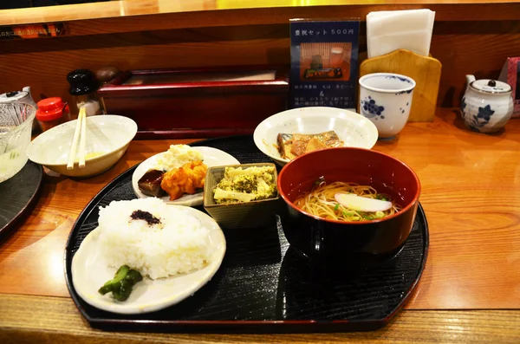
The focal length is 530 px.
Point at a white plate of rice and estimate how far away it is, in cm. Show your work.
Location: (150, 255)
Opposite edges: (72, 270), (224, 239)
Apparent size = √((224 − 72)² + (270 − 239)²) = 155 px
True size ≈ 16.7 cm
Depth = focal length × true size ÷ apparent size = 530 × 16.7 ÷ 155 = 57.1 cm
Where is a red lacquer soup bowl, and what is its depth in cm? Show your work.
Location: (341, 232)
Opposite edges: (289, 208), (417, 204)
Apparent size = √((417 − 289)² + (208 − 204)²) = 128 px
True size ≈ 13.1 cm
Depth = focal length × true size ÷ apparent size = 530 × 13.1 ÷ 128 = 54.2 cm
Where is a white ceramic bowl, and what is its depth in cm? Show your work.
Location: (315, 125)
Opposite edges: (254, 133), (373, 125)
Apparent size = √((373 − 254)² + (133 − 125)²) = 119 px
True size ≈ 18.2 cm
Depth = focal length × true size ÷ apparent size = 530 × 18.2 ÷ 119 = 81.1 cm
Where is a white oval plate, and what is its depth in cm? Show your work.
Location: (146, 288)
Opposite edges: (74, 287), (220, 262)
Apparent size = √((220 − 74)² + (287 − 262)²) = 148 px
True size ≈ 15.5 cm
Depth = focal length × true size ÷ apparent size = 530 × 15.5 ÷ 148 = 55.5 cm
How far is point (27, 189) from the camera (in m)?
0.735
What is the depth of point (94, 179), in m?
0.778
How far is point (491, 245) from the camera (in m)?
0.602
